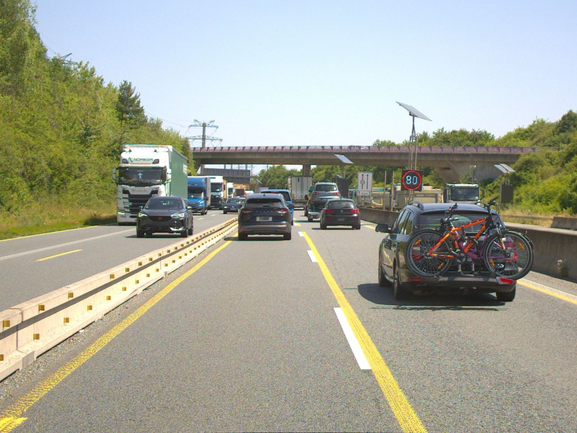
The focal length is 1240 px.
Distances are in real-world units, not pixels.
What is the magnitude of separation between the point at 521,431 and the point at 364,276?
15404 millimetres

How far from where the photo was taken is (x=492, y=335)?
534 inches

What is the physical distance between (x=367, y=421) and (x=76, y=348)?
14.9ft

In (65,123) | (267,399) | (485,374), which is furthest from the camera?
(65,123)

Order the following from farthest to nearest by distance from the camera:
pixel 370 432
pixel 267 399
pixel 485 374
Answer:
1. pixel 485 374
2. pixel 267 399
3. pixel 370 432

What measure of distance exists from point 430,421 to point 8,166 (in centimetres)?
4581

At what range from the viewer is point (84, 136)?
7591cm

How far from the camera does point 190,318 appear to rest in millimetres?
15215

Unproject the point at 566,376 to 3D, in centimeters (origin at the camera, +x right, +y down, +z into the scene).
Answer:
(235, 135, 1046)

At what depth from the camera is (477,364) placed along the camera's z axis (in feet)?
37.1

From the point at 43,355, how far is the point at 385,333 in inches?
162

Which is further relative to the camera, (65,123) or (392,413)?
(65,123)

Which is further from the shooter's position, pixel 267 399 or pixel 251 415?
pixel 267 399

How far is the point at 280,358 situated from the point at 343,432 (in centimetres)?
347

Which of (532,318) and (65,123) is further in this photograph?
(65,123)

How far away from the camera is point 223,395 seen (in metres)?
9.40

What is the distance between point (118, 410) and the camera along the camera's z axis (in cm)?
878

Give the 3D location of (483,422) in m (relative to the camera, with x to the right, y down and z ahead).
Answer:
(1.32, 1.39, 8.36)

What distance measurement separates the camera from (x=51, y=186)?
219ft

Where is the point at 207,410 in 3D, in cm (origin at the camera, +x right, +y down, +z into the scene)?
(-57, 137, 880)

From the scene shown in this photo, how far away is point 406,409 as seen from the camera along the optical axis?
8.88 m

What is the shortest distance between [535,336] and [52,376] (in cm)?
569

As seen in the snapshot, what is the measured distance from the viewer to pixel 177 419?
834cm
